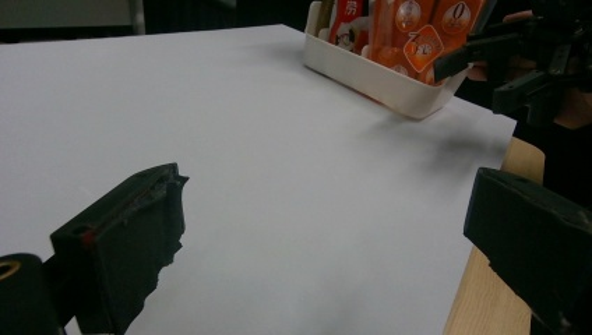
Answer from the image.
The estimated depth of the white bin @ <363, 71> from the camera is 41 cm.
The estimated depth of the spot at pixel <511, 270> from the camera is 8 cm.
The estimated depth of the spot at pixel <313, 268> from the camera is 19 cm.
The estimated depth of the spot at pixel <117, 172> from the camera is 22 cm.
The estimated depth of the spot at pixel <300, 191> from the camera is 25 cm.
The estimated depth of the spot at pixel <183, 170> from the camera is 24 cm.
